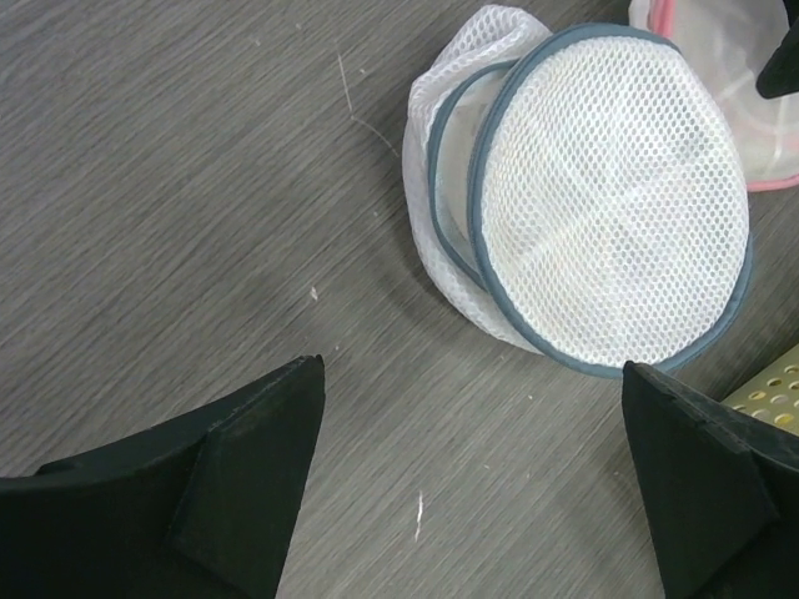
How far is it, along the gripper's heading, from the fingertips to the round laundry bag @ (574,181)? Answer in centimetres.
about 12.1 cm
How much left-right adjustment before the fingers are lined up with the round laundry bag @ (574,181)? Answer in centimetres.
4.6 cm to the right
